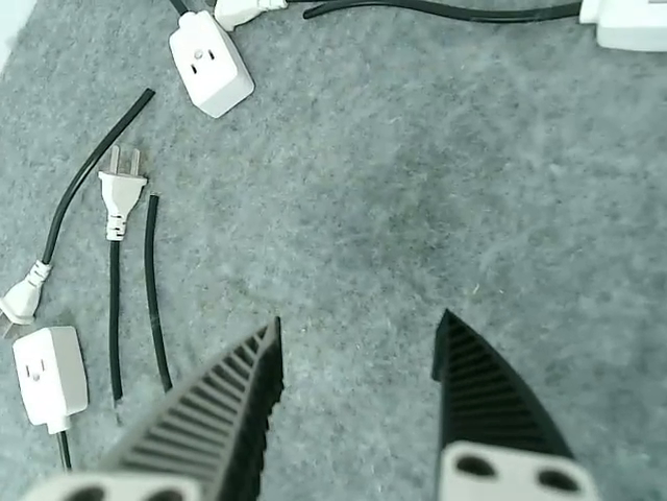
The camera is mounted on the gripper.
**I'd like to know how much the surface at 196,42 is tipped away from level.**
3 deg

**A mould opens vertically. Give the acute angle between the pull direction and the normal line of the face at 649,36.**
84 deg

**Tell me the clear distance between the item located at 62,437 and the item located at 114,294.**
3.5 centimetres

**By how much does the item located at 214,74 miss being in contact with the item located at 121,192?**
4.5 centimetres

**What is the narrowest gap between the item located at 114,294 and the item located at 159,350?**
2.0 centimetres

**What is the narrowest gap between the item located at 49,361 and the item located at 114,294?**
1.8 centimetres

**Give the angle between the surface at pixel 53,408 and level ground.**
16 deg

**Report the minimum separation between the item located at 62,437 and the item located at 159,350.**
7.2 centimetres

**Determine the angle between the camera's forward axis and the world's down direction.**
24 deg

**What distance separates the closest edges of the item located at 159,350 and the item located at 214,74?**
5.5 centimetres

